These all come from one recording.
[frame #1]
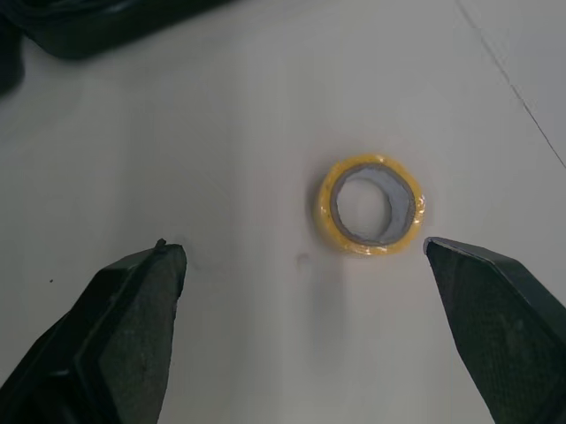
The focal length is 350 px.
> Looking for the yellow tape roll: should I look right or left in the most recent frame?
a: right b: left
a
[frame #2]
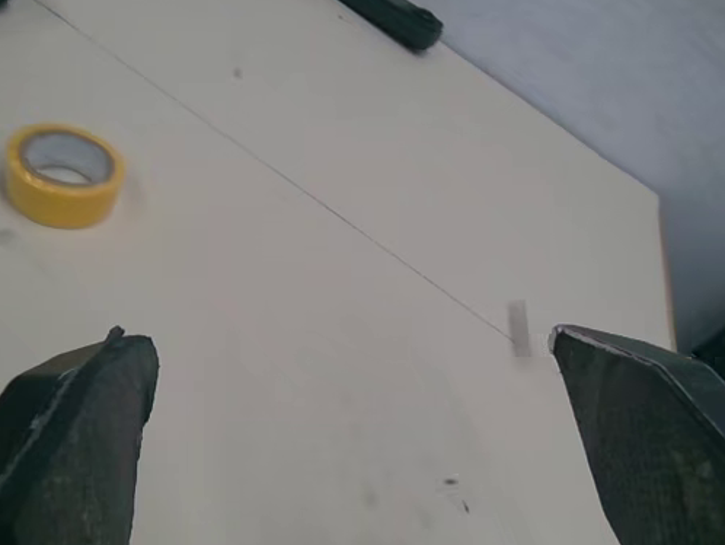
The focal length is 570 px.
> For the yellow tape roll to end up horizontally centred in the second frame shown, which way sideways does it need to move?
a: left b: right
b
